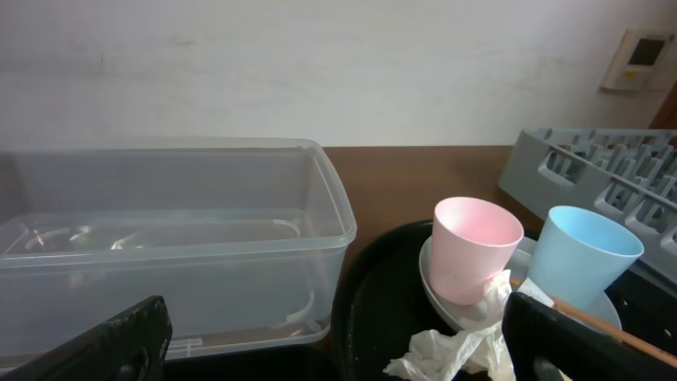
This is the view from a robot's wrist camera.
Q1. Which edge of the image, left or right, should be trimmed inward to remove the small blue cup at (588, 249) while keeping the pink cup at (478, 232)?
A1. right

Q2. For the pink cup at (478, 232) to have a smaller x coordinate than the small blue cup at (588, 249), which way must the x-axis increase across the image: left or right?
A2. right

